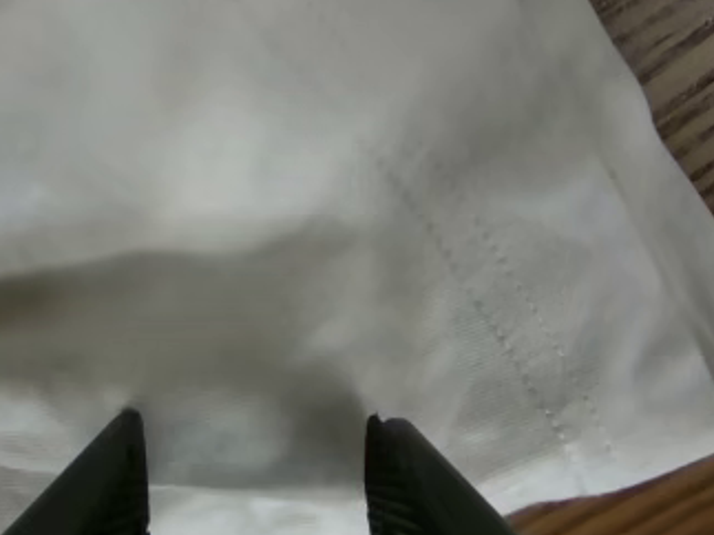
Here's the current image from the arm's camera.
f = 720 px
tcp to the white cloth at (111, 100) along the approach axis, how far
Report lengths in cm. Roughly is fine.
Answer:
3cm.
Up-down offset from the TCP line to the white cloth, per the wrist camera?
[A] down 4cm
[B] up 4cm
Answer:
B
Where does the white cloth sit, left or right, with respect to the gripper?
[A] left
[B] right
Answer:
A
